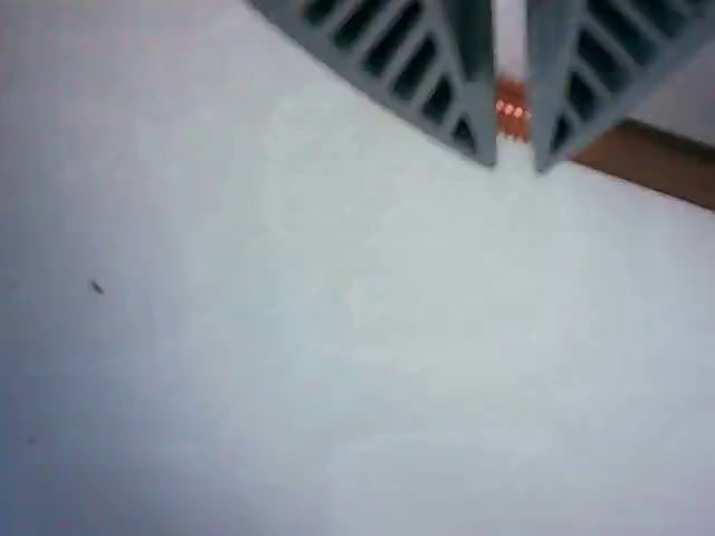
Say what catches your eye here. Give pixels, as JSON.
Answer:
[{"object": "copper bolt", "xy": [509, 111]}]

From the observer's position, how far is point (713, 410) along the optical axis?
16.9 cm

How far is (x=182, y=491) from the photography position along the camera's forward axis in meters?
0.161

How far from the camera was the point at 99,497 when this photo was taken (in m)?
0.160
